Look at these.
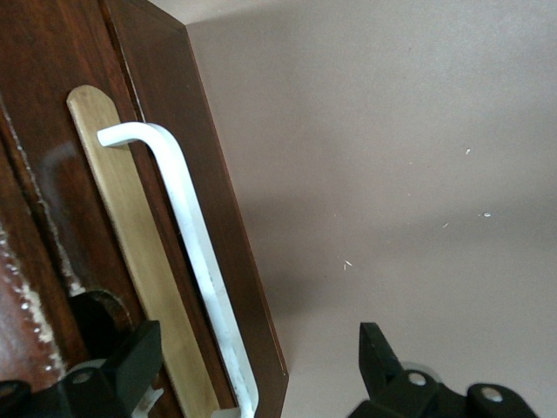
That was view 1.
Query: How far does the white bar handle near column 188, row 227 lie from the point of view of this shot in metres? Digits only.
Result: 0.15
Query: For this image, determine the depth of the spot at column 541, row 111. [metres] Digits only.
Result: 0.25
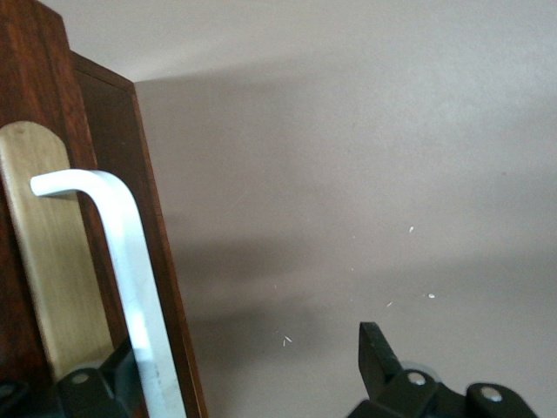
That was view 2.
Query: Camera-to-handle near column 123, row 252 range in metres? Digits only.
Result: 0.12
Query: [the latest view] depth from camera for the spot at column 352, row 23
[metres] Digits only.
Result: 0.25
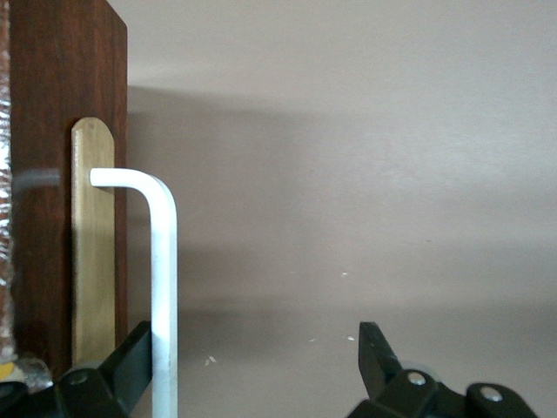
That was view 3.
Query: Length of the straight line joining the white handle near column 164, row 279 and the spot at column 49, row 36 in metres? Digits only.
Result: 0.11
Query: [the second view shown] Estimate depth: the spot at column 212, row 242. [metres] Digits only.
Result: 0.28
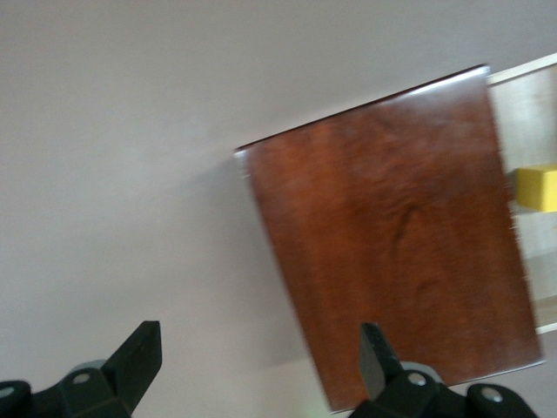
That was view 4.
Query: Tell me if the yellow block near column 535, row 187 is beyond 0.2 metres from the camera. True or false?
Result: true
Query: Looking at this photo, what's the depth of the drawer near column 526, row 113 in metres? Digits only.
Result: 0.53
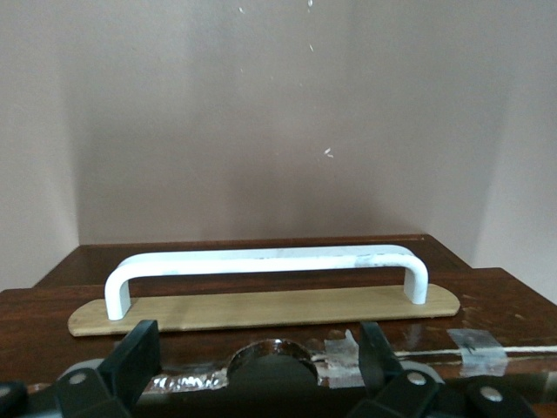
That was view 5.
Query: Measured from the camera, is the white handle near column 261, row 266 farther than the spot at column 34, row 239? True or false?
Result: false
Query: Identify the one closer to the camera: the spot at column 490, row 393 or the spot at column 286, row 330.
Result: spot at column 490, row 393
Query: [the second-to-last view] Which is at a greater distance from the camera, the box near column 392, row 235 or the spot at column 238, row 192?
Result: spot at column 238, row 192
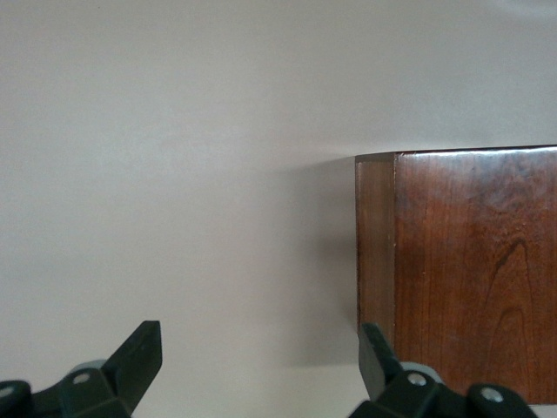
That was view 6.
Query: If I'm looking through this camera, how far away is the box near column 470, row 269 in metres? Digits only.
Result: 0.42
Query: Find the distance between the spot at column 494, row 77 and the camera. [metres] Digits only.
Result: 0.59
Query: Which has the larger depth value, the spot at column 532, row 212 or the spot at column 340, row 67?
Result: spot at column 340, row 67
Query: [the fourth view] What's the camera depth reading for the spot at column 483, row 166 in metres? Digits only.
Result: 0.34
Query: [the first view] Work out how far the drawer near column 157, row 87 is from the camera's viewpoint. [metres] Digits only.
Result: 0.21
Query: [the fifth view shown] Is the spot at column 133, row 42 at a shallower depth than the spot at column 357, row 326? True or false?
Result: false
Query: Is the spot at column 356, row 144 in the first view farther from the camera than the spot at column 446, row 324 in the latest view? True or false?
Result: false
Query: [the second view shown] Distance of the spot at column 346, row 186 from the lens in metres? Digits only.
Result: 0.26
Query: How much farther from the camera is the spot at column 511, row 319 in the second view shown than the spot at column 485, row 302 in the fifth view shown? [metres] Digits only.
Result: 0.05
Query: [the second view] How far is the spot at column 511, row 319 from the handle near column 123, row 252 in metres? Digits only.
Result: 0.28
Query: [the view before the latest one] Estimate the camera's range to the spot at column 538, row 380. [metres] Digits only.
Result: 0.17
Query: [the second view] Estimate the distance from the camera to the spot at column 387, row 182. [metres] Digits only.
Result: 0.26
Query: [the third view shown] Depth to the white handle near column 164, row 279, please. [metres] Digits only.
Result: 0.13
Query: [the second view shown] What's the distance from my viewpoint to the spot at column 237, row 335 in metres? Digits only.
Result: 0.29
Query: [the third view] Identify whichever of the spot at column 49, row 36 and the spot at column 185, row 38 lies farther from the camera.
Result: spot at column 185, row 38
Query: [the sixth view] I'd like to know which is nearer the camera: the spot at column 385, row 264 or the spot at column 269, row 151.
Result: spot at column 385, row 264
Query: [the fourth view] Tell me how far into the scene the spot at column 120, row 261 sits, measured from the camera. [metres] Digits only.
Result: 0.62
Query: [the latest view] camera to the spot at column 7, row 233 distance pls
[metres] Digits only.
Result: 0.62
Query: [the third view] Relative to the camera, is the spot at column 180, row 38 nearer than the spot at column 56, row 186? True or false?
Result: false
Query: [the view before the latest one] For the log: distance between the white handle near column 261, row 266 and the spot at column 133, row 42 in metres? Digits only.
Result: 0.22
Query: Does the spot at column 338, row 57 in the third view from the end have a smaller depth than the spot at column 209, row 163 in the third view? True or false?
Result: false
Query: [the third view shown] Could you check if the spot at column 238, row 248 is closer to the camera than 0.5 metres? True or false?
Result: true
